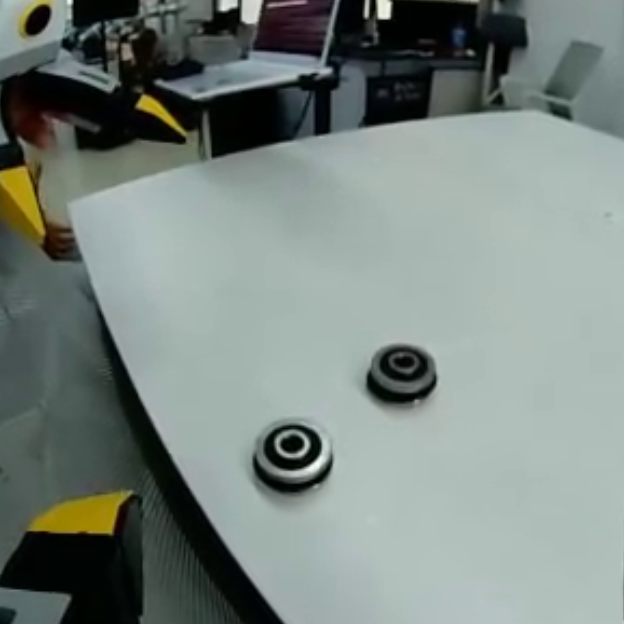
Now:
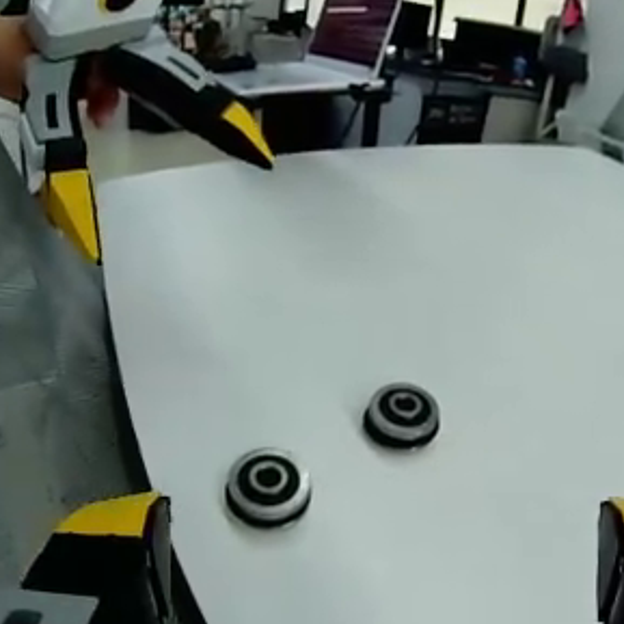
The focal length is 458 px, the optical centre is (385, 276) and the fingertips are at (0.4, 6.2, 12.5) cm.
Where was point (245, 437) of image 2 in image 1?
[261, 410]
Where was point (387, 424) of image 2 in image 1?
[389, 381]
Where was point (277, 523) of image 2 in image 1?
[305, 486]
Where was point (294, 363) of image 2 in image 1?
[292, 339]
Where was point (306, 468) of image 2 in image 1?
[325, 433]
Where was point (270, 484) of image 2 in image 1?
[295, 450]
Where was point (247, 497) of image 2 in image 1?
[274, 464]
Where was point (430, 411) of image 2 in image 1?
[427, 365]
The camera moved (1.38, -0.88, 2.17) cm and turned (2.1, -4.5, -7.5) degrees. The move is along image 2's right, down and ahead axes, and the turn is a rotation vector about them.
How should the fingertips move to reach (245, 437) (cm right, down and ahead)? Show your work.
In image 1: (261, 410)
Lens distortion: large, but it has little effect on this depth
Corrected for the turn = (261, 410) rotated by (-2.1, 4.5, 7.5) degrees = (280, 411)
Disparity in x = 280 - 245 = 35 px
Pixels from centre = 280 - 385 = -105 px
Depth = (focal length * move right - pixels from centre * move ahead) / disparity = (458 * 1.38 - (-105) * 2.17) / 35 = (632.04 - (-227.85)) / 35 = 859.89 / 35 = 24.6 cm
Right of the camera ~ -8.1 cm
Down from the camera ~ 9.4 cm
From the fingertips = (right, down, depth) - fingertips = (-8.1, 9.4, 24.6) - (0.4, 6.2, 12.5) = (-8.5, 3.2, 12.1) cm
Would closing now pinch that exact spot? no
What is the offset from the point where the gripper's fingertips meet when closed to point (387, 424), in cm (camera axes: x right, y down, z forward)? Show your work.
In image 1: (389, 381)
Lens distortion: too large to triangulate
Depth ~ 25.1 cm
Right of the camera ~ 0.1 cm
Down from the camera ~ 8.4 cm
From the fingertips = (right, down, depth) - fingertips = (0.1, 8.4, 25.1) - (0.4, 6.2, 12.5) = (-0.3, 2.2, 12.6) cm
Would closing now pinch that exact spot? no
